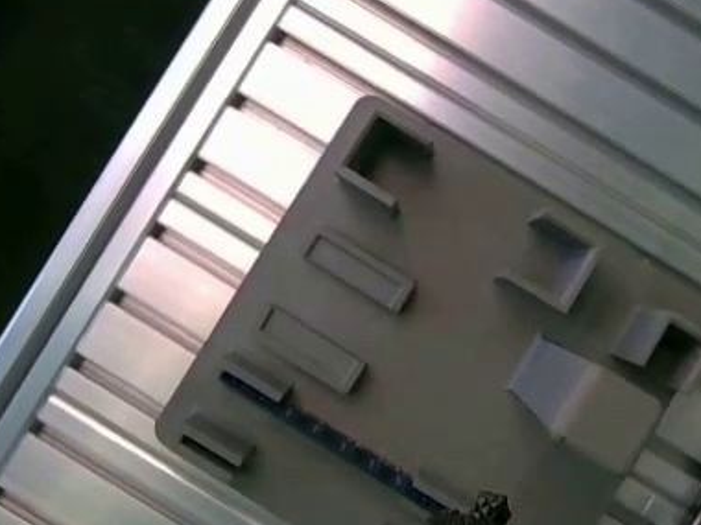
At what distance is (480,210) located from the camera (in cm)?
36.7

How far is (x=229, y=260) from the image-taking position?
385 mm

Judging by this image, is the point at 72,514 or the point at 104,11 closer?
the point at 72,514

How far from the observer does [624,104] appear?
0.37 meters

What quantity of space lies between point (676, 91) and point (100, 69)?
1071 mm

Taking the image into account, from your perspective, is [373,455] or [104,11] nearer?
[373,455]

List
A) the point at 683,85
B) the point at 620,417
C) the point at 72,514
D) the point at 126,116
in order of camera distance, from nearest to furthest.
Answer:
the point at 620,417 < the point at 683,85 < the point at 72,514 < the point at 126,116

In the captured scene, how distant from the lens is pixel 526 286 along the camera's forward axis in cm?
32.6

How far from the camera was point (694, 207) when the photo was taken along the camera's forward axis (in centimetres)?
36.4

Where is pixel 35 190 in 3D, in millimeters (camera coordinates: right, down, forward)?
(-513, -118, 1243)

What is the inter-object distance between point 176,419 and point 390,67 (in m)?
0.21

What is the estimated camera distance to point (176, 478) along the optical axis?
384 millimetres

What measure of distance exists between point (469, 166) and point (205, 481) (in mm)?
210

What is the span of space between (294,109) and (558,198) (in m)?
0.14

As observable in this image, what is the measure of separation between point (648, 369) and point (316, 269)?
0.568 feet

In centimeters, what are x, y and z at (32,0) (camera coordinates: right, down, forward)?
(-52.6, -43.5, 125.1)

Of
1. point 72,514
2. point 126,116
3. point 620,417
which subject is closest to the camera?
point 620,417

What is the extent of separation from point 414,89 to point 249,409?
184 millimetres

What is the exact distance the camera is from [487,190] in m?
0.37

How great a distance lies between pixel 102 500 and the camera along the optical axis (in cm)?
38.7

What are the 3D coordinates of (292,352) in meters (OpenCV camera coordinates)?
(-0.028, 0.044, 0.363)

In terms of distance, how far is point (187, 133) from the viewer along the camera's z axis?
0.39 meters
